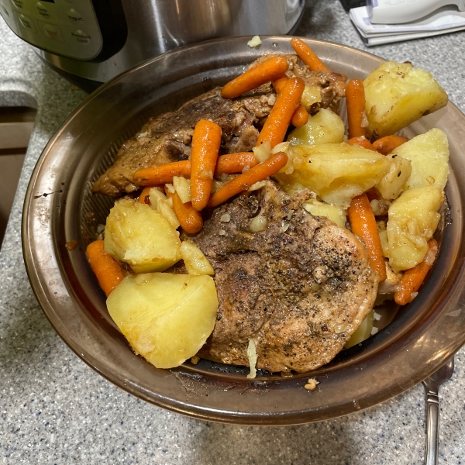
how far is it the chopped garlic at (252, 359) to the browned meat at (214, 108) 15.9 centimetres
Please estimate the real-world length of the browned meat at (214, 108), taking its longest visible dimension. 17.0 centimetres
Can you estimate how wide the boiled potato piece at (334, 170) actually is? 3.5 centimetres
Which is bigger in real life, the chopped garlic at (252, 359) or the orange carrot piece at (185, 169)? The orange carrot piece
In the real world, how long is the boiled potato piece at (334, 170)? 6.5 centimetres
